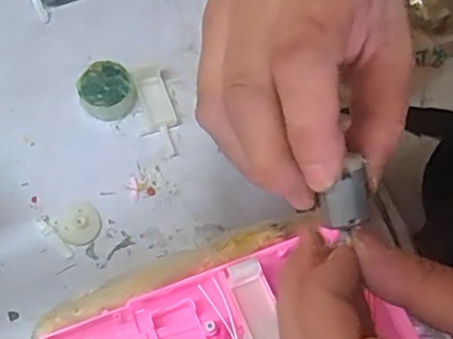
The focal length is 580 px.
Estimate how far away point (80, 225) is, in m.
0.32
